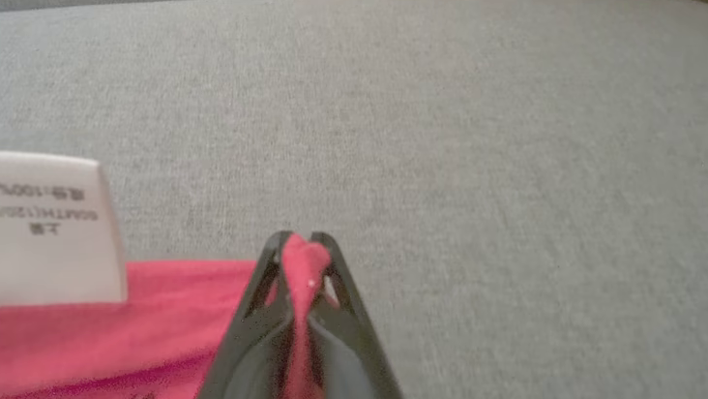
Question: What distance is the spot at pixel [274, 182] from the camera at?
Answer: Its depth is about 0.191 meters.

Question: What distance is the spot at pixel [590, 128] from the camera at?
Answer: Its depth is about 0.238 meters.

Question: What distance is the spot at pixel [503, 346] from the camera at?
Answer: Its depth is about 0.165 meters.

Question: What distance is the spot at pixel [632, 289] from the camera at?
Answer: Its depth is about 0.186 meters.

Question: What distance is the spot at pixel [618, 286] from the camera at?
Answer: Its depth is about 0.186 meters.

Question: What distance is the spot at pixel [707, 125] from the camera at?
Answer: Its depth is about 0.249 meters.

